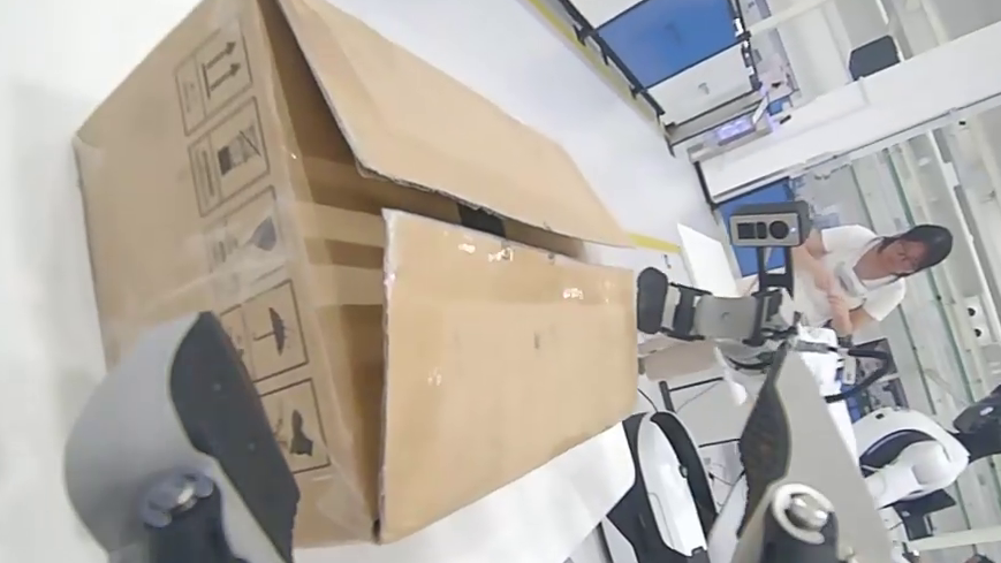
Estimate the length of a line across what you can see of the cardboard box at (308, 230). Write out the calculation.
Real size: about 28.7 cm
Opposite edges: (138, 69), (550, 458)
Size in pixels = sqrt((550 - 138)^2 + (458 - 69)^2) = 567 px
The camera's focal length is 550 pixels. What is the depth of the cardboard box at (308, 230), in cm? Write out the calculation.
Distance from the camera = focal length * real size / size in pixels = 550 * 28.7 / 567 = 27.8 cm
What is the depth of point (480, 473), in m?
0.250
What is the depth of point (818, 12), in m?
5.326
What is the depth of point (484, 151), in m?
0.295
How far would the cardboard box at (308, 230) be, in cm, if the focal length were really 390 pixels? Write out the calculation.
Distance from the camera = focal length * real size / size in pixels = 390 * 28.7 / 567 = 19.7 cm
